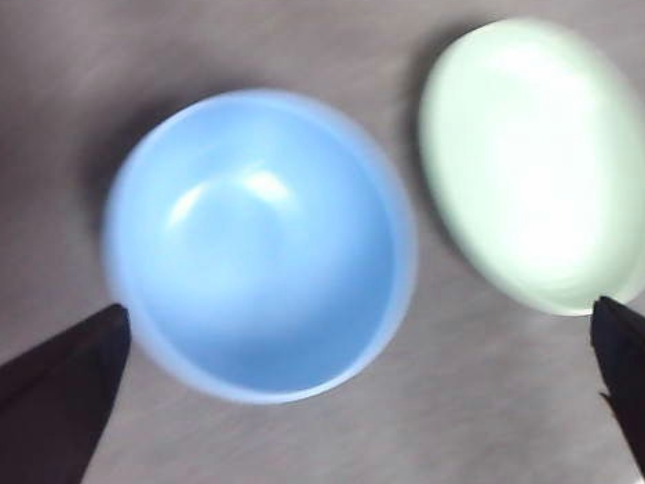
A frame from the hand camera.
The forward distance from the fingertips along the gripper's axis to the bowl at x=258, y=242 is 7.3 inches.
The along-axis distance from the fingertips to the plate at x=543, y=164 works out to 12.2 inches.
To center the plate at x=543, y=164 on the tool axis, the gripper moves 5.0 inches right and 3.2 inches down.
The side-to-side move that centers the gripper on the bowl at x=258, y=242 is 2.2 inches left.
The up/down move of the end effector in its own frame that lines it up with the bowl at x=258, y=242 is 3.1 inches down.
